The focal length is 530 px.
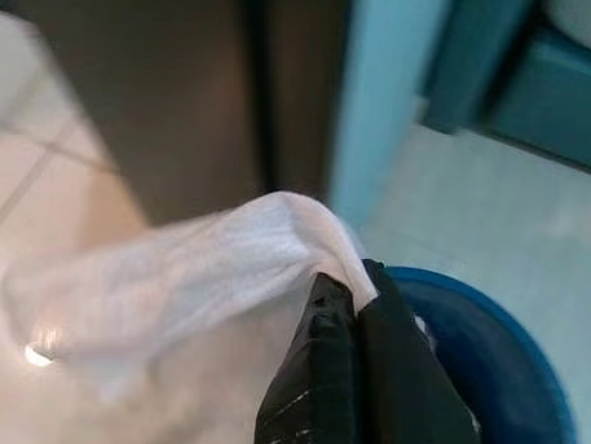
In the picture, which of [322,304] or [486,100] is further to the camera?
[486,100]

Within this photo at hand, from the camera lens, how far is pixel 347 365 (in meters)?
0.071

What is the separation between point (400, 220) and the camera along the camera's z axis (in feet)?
2.854

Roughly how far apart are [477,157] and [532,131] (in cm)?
9.7

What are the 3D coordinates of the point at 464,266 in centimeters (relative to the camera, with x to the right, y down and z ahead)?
(27.0, 7.0, 83.9)

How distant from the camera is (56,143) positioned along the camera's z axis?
99.2 cm

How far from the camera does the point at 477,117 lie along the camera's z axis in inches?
35.27

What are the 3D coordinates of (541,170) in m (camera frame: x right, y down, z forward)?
(0.426, -0.089, 0.917)

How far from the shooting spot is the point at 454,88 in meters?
0.833

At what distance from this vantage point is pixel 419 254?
2.769 feet

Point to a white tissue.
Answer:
(182, 276)

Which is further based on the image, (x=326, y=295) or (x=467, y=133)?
(x=467, y=133)

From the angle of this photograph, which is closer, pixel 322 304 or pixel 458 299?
pixel 322 304

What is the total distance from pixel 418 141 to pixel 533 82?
0.689ft

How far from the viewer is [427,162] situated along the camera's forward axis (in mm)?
922

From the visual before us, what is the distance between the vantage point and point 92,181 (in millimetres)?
957

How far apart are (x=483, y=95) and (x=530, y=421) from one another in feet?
1.833

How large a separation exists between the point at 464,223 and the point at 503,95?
8.26 inches
